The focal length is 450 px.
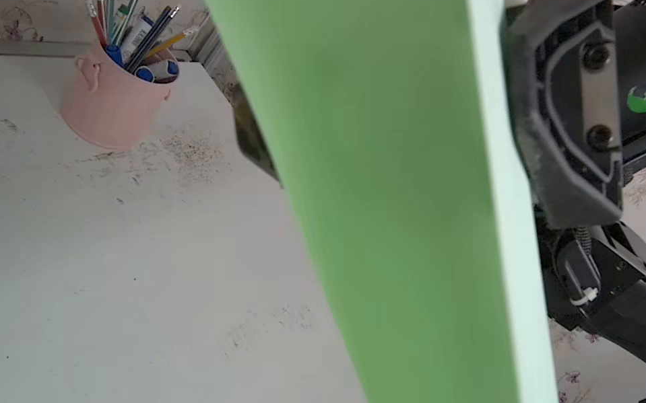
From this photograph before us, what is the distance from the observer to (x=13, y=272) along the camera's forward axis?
0.481 meters

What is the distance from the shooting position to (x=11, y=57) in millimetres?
626

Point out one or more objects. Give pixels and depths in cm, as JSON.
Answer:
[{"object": "pink cup", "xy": [116, 107], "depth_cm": 58.7}]

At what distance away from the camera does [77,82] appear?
0.595m

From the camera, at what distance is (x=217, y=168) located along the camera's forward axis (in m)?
0.741

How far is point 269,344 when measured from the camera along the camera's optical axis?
60.4 cm

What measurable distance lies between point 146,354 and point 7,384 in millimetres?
113

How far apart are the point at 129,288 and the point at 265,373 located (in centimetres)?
18.0

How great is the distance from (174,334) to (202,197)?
20.5 centimetres

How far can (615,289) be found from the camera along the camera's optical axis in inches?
9.43

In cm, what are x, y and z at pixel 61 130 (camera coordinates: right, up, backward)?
(-30.3, 7.9, -60.6)

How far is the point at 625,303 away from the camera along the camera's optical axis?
9.49 inches

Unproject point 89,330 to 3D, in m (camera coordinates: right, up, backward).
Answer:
(-0.221, -0.118, -0.489)

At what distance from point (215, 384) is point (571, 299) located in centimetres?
41.2

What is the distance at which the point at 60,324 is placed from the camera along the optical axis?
477 mm
